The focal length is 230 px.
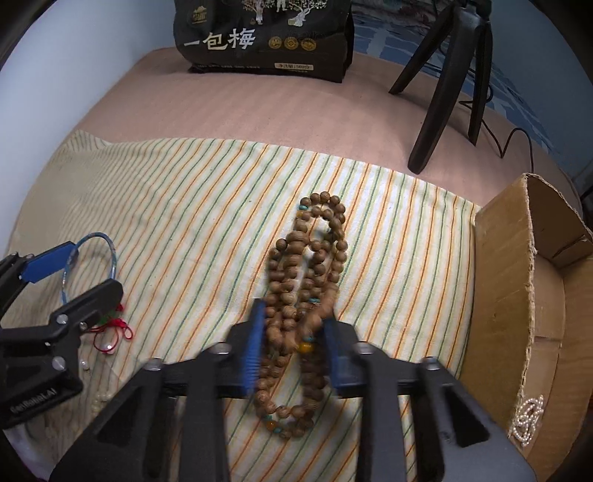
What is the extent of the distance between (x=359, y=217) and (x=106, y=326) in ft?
0.619

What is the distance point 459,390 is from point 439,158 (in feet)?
0.623

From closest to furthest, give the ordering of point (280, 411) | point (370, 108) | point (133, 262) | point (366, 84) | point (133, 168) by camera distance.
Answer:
point (280, 411)
point (133, 262)
point (133, 168)
point (370, 108)
point (366, 84)

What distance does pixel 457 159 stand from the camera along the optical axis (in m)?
0.165

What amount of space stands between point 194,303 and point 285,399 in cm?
7.4

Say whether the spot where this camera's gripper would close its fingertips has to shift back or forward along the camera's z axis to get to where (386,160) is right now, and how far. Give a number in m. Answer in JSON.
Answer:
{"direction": "forward", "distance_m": 0.030}

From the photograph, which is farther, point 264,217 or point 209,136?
point 209,136

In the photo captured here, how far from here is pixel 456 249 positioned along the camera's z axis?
126 mm

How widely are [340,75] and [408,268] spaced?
22.2 cm

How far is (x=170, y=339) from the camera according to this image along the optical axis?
0.368 ft

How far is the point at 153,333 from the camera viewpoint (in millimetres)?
113

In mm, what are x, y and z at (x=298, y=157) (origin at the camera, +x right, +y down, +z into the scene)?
(5, -64, 155)

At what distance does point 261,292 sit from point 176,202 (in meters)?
0.091

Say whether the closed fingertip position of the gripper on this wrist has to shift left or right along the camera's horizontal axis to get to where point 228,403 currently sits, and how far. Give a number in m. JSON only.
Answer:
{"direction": "left", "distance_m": 0.035}

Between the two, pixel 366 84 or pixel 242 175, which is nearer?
pixel 242 175

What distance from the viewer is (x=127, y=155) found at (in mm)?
170

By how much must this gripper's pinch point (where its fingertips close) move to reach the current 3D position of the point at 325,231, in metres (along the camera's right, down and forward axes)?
(0.019, -0.045, 0.004)

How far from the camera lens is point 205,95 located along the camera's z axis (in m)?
0.207

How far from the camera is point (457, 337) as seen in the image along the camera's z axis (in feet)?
0.341

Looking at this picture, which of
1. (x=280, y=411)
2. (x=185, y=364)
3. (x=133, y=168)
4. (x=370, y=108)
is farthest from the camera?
(x=370, y=108)

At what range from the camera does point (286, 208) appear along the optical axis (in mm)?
140

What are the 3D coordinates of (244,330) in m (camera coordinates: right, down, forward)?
(-0.020, 0.035, 0.090)

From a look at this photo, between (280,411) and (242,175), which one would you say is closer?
(280,411)

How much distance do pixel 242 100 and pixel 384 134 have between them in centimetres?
14.5

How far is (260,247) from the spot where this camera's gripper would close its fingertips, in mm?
41

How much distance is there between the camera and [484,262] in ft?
0.339

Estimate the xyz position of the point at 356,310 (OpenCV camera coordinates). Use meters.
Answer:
(0.035, 0.035, 0.116)
